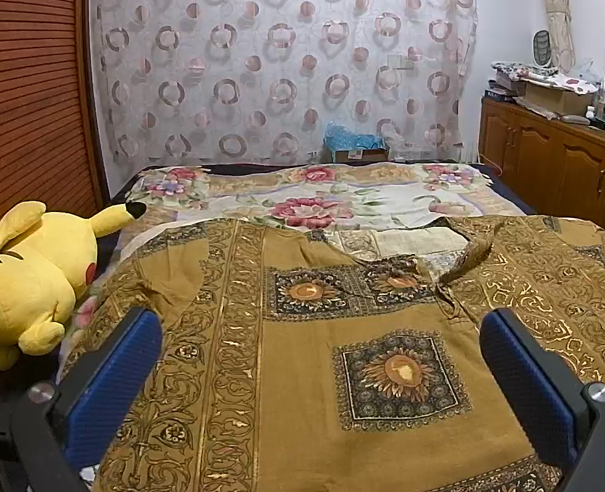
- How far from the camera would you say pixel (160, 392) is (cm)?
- 25.0 cm.
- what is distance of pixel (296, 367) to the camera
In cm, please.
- 30.1 cm.
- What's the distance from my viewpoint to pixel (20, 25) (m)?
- 0.634 m.
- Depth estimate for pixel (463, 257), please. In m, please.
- 0.390 m.
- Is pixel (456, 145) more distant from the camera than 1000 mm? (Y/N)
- Y.
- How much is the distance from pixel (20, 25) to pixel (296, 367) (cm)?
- 100.7 cm.
